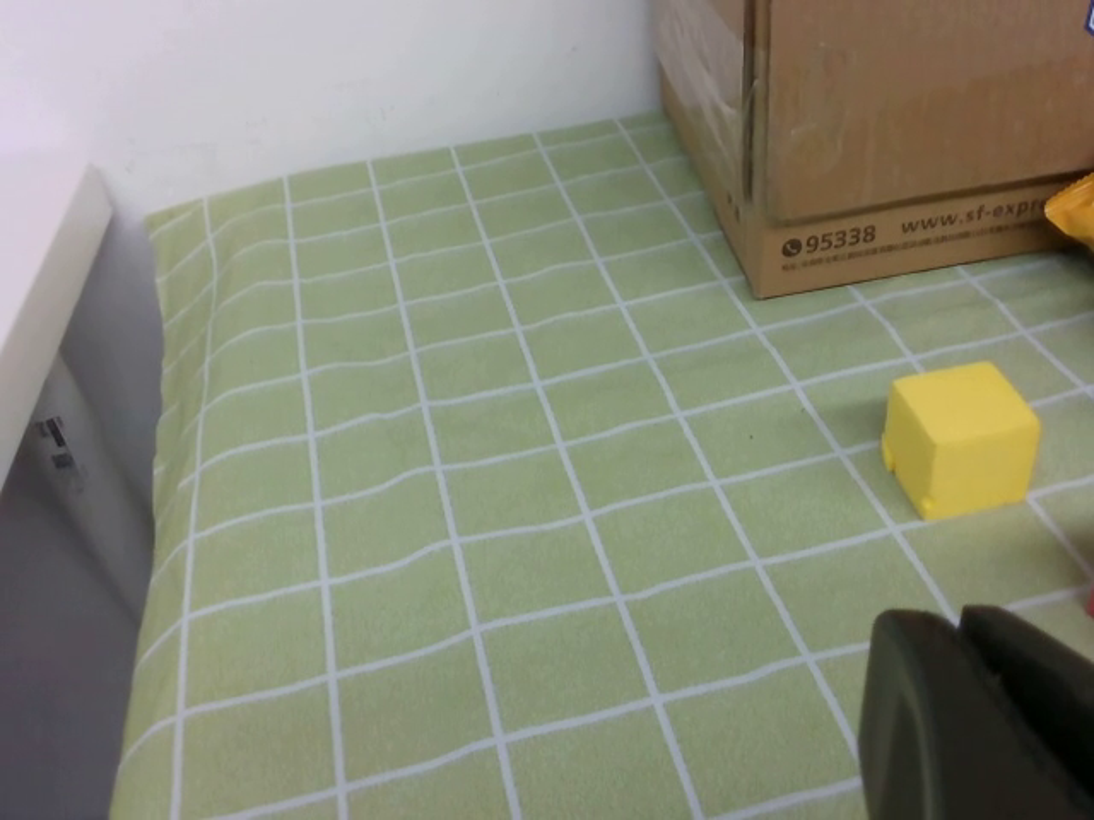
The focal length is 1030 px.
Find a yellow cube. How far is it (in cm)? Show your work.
Position in the image: (961, 434)
Endpoints: (882, 456), (1038, 425)
Size in the image = √((1038 − 882)² + (456 − 425)²) = 159 px
True size ≈ 5.6 cm
Depth = focal length × true size ÷ size in the image = 1030 × 5.6 ÷ 159 = 36.3 cm
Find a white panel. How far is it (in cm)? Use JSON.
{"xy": [45, 327], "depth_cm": 52.4}
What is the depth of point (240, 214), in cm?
61.3
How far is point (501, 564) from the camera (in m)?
0.374
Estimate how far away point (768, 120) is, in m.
0.412
